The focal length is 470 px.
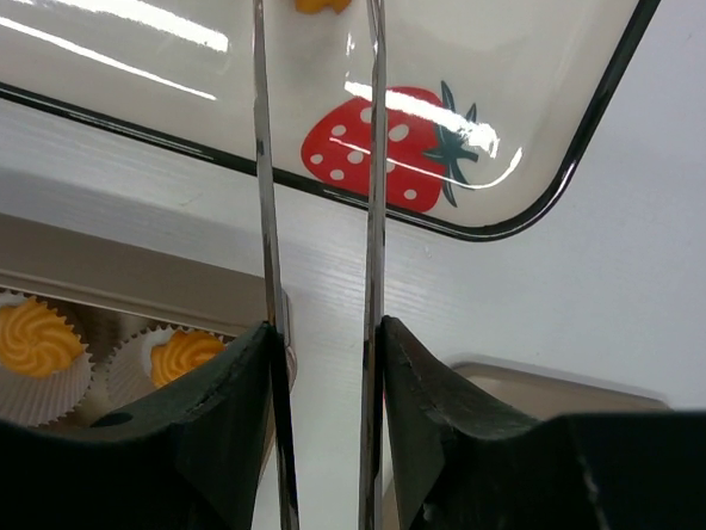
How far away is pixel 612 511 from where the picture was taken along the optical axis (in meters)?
0.030

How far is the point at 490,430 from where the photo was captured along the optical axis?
2.53 inches

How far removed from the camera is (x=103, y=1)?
185mm

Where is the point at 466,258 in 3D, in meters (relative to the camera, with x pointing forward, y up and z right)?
(0.257, 0.004, 0.062)

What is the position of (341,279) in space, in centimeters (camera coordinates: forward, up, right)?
(25.1, -0.8, -0.6)

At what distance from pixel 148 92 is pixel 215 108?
2.8cm

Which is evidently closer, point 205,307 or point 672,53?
point 205,307

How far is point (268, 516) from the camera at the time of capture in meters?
0.308

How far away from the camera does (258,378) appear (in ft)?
0.369

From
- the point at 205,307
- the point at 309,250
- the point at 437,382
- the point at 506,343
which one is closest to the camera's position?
the point at 437,382

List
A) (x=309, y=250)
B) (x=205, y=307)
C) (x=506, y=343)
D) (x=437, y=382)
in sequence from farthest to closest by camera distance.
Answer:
1. (x=506, y=343)
2. (x=309, y=250)
3. (x=205, y=307)
4. (x=437, y=382)

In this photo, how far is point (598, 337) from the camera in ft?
0.958

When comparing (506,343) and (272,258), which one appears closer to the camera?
(272,258)

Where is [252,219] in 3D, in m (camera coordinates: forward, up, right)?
(0.231, 0.023, -0.049)

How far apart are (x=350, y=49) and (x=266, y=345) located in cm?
14.3

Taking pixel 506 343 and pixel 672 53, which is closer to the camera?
pixel 672 53

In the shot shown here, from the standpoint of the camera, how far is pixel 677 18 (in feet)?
0.742

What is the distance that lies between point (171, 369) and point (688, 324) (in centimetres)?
31.3

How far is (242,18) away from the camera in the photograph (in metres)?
0.195

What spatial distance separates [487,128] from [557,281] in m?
0.102

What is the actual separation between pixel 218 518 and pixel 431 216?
0.579ft

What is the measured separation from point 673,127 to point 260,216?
8.61 inches

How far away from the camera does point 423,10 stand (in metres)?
0.205
